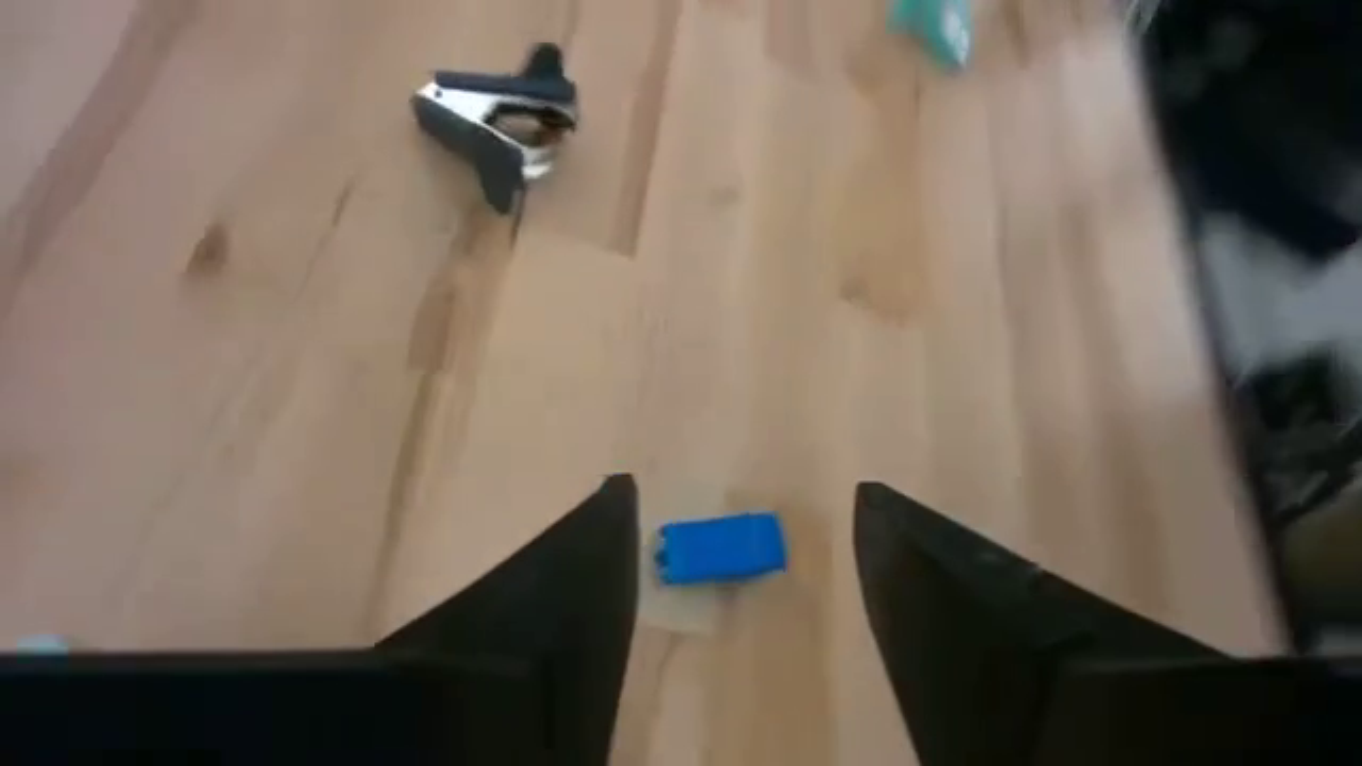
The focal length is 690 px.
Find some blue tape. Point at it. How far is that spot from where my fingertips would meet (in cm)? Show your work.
Where the fingertips would meet: pixel (751, 512), depth ≈ 11.0 cm
Blue tape: pixel (720, 547), depth ≈ 22.8 cm
Forward = object depth − fingertip depth = 22.8 − 11.0 = 11.8 cm
Right of the fingertips ≈ 0.1 cm
Down from the fingertips ≈ 3.2 cm
Distance = √(forward² + right² + down²) = √(11.8² + 0.1² + 3.2²) = 12.2 cm
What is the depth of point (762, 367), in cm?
29.1
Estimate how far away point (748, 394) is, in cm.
28.3
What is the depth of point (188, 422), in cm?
19.8
